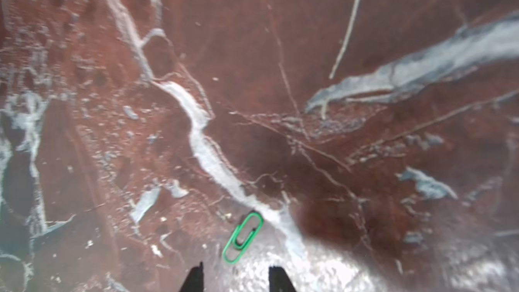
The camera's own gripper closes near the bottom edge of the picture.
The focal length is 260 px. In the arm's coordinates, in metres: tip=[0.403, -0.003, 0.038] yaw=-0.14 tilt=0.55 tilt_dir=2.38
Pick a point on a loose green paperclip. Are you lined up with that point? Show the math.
Loose green paperclip: pixel (243, 238)
Going straight down, the gripper lands at: (262, 244)
Error right in the image ~ -0.010 m
Error up in the image ~ 0.000 m
Image right, in the arm's axes = (cos(yaw), sin(yaw)) = (cos(-0.14), sin(-0.14)) = (0.990, -0.140)
Image up, in the arm's axes = (-sin(yaw), cos(yaw)) = (0.140, 0.990)
Move = error right * image right + error up * image up = -0.010 * (0.990, -0.140) + 0.000 * (0.140, 0.990) = (-0.010, 0.001) m
Target = tip + move = (0.403, -0.003) + (-0.010, 0.001) = (0.393, -0.002) m
Distance to move = sqrt((-0.010)**2 + 0.001**2) = 0.010 m
Lined up (within 0.02 m)? 0.010 < 0.02, so yes
